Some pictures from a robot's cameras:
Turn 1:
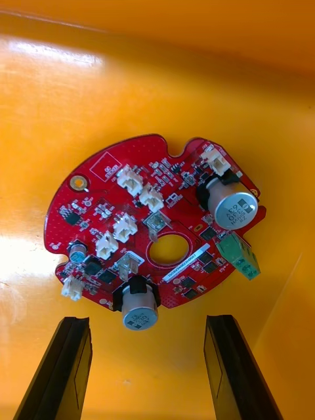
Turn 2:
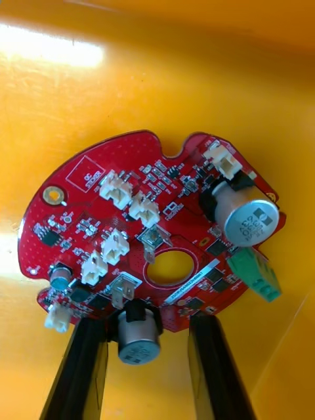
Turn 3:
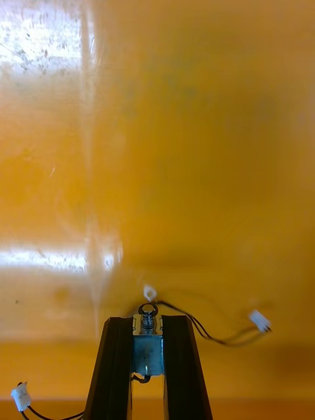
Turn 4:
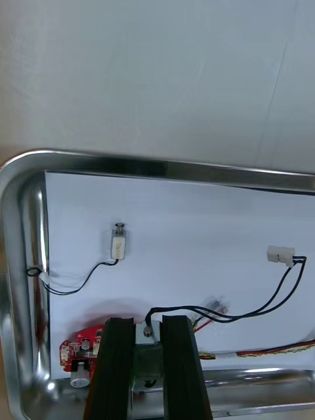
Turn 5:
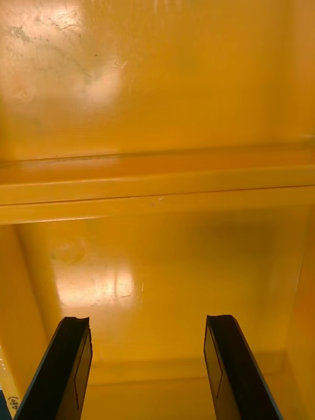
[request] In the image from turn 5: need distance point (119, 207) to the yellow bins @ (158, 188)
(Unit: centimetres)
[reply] 3.2
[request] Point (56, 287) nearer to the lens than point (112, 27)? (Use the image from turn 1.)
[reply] no
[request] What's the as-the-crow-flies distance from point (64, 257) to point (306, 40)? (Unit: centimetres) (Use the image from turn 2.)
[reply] 9.9
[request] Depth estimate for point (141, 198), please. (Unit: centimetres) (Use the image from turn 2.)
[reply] 8.0
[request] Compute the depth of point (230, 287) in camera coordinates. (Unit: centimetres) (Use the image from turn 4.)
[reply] 23.6
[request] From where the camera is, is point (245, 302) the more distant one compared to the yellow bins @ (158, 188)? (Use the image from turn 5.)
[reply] yes
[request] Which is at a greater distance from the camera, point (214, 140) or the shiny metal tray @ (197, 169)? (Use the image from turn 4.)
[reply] point (214, 140)
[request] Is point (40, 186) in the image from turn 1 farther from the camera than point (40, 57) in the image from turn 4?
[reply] no
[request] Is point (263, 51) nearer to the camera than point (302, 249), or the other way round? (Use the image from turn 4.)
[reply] point (263, 51)
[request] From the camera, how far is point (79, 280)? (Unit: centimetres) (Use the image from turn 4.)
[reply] 21.0
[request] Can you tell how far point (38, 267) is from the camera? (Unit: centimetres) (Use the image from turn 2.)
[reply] 9.0
